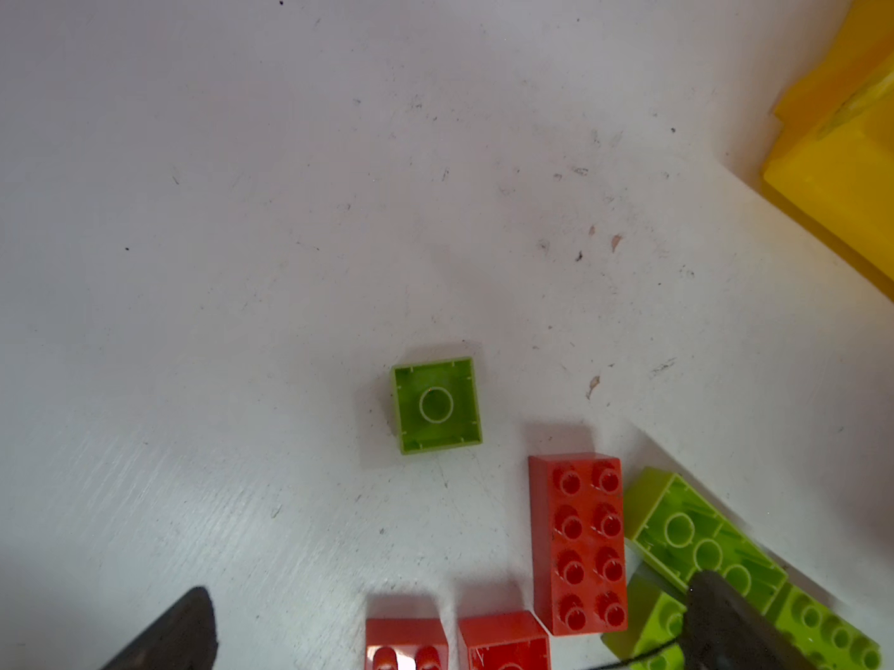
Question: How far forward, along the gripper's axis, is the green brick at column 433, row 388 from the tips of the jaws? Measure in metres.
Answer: 0.081 metres

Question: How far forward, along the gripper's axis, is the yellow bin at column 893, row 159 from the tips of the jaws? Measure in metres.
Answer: 0.119 metres

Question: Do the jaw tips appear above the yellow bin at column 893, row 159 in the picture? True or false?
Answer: false

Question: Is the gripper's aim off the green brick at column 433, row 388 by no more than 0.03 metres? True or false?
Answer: true

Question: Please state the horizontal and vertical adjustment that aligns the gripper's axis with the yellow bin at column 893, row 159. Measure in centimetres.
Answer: right: 19.0 centimetres, up: 8.3 centimetres

